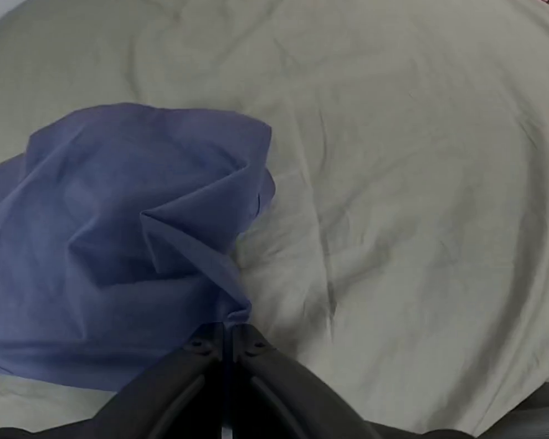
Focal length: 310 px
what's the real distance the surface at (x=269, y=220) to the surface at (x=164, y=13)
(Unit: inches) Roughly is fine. Roughly 12 in in a straight line.
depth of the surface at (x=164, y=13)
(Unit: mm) That's 310 mm.
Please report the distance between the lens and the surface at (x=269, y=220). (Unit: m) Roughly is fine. Approximately 0.17 m.
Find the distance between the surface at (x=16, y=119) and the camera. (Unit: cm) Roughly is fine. The camera is 26 cm from the surface at (x=16, y=119).
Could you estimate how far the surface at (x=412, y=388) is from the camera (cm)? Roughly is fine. It's 13 cm away.
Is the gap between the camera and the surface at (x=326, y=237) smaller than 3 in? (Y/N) N.
